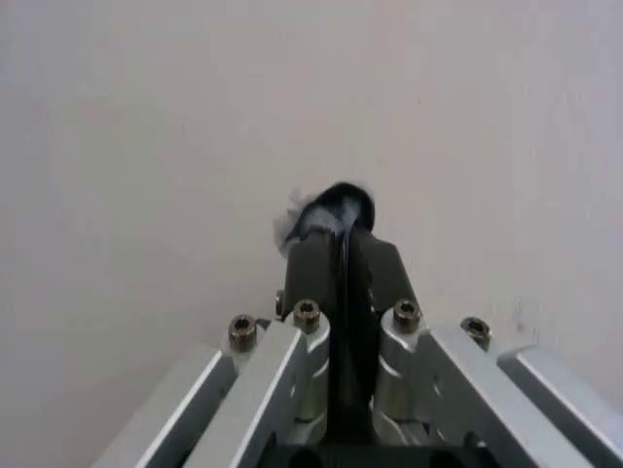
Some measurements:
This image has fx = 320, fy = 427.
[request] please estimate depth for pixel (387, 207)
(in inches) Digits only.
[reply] 17.7
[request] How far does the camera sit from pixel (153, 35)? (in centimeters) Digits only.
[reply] 28.7
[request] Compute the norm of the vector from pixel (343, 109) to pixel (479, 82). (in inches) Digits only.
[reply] 12.6
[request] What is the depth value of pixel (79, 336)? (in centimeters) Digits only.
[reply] 26.1
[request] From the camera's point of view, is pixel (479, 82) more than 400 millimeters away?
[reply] Yep
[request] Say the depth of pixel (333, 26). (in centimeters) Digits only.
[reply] 39.4
